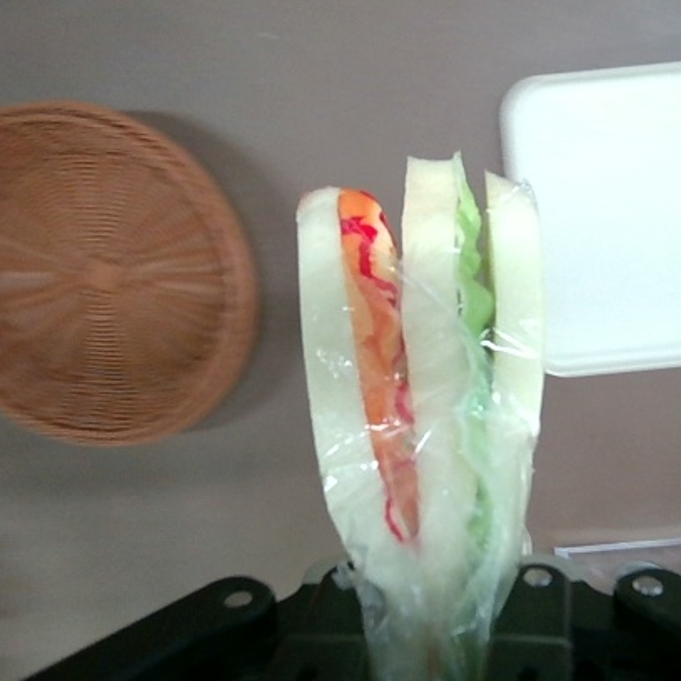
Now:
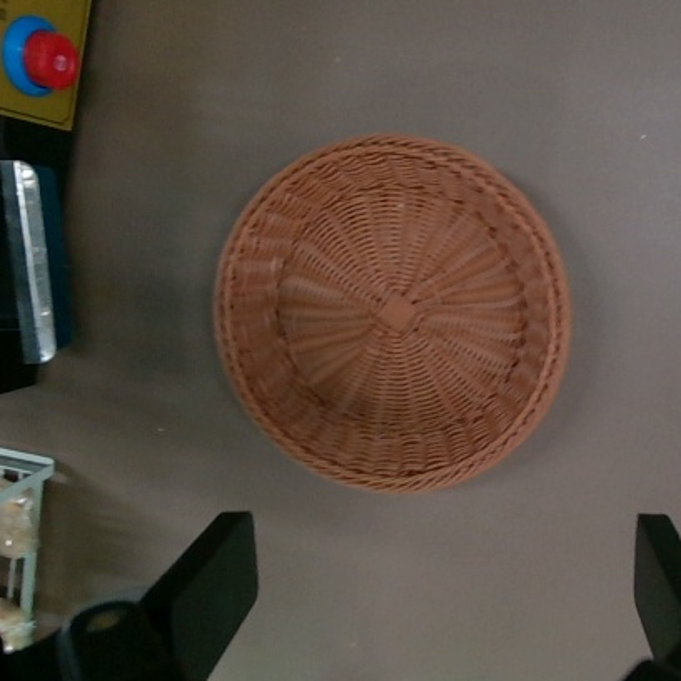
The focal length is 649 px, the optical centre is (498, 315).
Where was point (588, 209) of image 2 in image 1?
[242, 123]
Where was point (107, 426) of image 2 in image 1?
out of view
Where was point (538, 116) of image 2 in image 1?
[160, 46]
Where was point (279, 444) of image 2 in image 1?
[33, 428]
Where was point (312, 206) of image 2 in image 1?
out of view
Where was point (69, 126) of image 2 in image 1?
out of view
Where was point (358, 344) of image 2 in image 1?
[82, 316]
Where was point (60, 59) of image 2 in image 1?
out of view
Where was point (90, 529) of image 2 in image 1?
out of view
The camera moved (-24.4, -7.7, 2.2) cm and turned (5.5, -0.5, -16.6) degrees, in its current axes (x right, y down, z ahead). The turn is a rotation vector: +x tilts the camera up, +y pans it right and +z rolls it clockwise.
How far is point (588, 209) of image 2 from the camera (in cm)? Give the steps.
In image 1: (242, 123)
Lens distortion: small
With the camera's turn undone = (242, 123) rotated by (-5.5, 0.5, 16.6) degrees = (310, 127)
Disparity in x = 310 - 588 = -278 px
Pixels from centre = 310 - 498 = -188 px
Depth = (focal length · move right - pixels from centre · move ahead) / disparity = (649 · (-24.4) - (-188) · 2.2) / (-278) = (-15835.6 - (-413.6)) / (-278) = -15422 / (-278) = 55.5 cm
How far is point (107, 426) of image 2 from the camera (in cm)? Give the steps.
In image 1: out of view, so can't triangulate
Depth by eye ≈ 61.2 cm
